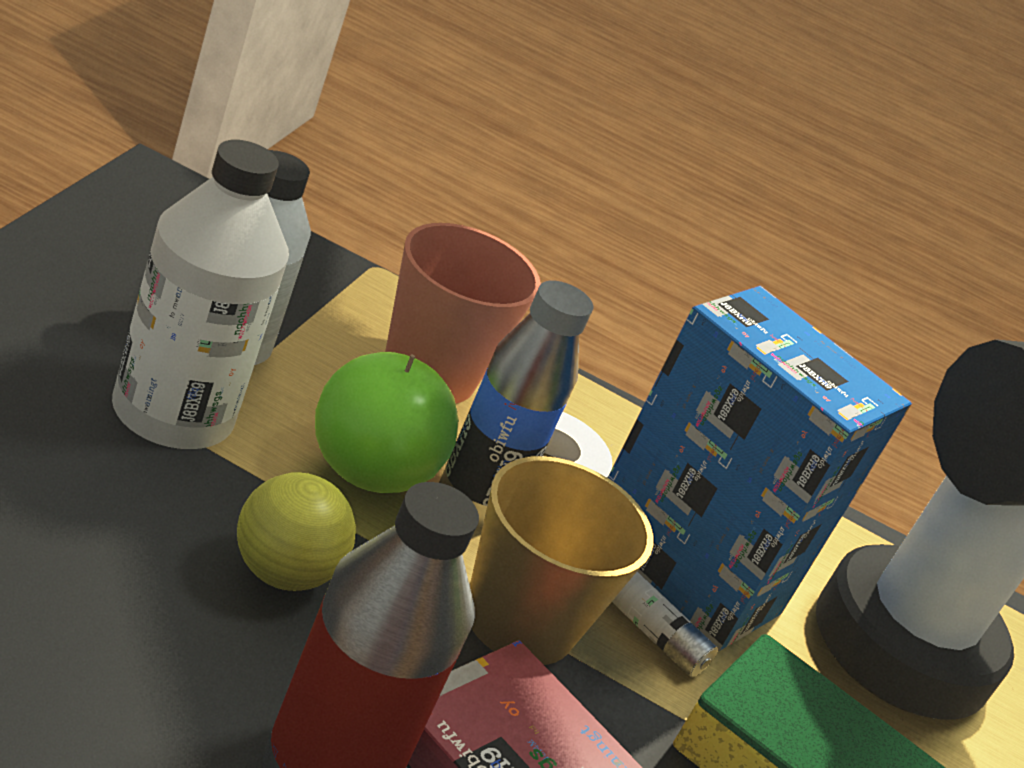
So how far away from us is the cup at (450, 316) in this picture (centimetres)? Reply in plain English.
90 centimetres, roughly.

So how far away from us is the spot at (634, 690) in this picture (centimetres)? Reply in plain English.
81 centimetres, roughly.

So how far away from us is the spot at (123, 420) in this picture (centimetres)? Reply in plain English.
83 centimetres, roughly.

So how far away from us is the battery at (666, 626) in this picture (centimetres)? Reply in plain English.
83 centimetres, roughly.

